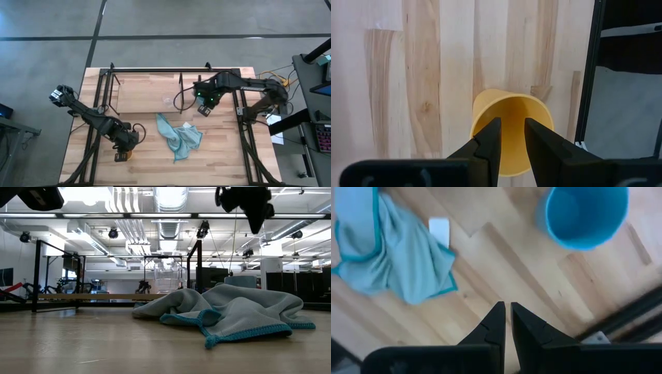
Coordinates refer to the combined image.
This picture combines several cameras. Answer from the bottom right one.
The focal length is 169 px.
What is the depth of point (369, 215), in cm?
24.0
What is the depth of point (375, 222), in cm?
24.6
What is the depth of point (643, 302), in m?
0.301
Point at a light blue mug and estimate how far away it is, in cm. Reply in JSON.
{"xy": [585, 215], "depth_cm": 25.1}
